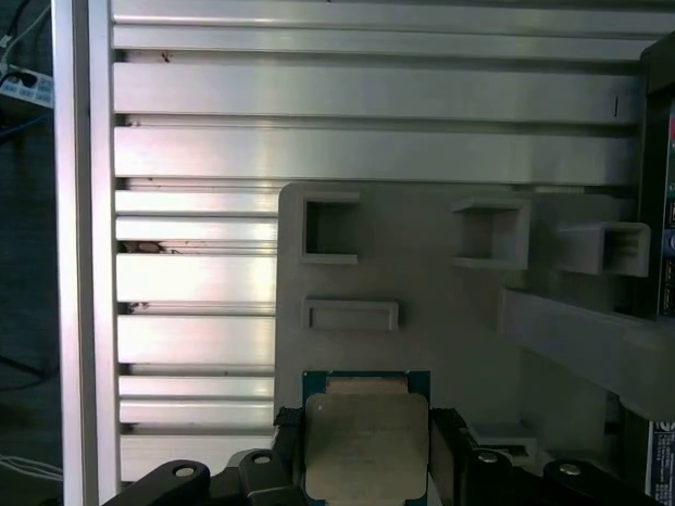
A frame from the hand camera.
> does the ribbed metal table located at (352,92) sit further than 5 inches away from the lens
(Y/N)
Y
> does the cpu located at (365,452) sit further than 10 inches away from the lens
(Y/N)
N
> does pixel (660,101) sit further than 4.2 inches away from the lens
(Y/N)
Y
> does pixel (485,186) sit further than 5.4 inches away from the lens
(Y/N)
Y
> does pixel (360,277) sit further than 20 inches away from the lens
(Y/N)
N
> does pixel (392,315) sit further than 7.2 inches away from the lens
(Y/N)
Y
